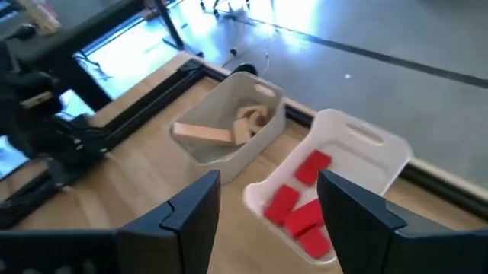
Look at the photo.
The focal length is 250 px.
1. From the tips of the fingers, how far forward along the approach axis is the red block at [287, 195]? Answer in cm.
23.4
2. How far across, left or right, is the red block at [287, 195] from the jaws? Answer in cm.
right 4.8
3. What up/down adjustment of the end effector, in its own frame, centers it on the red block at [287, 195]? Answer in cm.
down 16.4
